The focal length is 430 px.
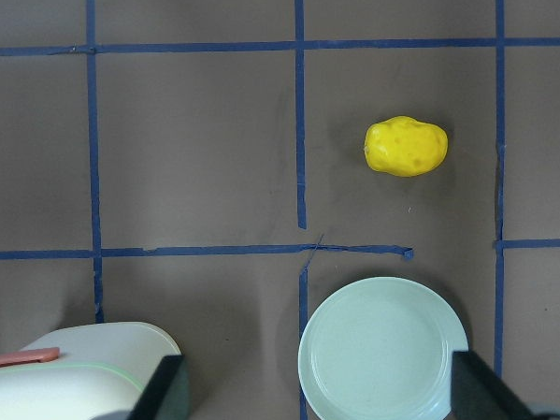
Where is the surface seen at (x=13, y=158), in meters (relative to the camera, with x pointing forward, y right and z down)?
(0.508, -0.311, -0.060)

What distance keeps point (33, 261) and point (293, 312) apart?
31.5 centimetres

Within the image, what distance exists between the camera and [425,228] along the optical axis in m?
0.51

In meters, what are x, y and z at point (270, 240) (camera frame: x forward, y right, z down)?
(0.513, -0.011, 0.037)

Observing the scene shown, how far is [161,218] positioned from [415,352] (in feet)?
1.11

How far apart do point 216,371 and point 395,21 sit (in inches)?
18.28

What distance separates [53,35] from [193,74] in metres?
0.17

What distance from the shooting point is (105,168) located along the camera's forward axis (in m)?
0.51

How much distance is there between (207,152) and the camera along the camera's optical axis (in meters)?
0.51

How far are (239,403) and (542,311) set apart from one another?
1.256ft

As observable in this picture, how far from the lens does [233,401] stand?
527 mm

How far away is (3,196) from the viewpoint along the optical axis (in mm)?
512

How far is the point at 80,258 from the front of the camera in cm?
51.7

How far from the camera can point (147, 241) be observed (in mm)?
514

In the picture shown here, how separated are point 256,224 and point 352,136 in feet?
0.50

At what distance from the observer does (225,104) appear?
50.2cm

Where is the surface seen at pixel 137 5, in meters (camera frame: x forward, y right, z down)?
(0.494, -0.163, -0.235)

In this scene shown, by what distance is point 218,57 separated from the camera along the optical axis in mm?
498
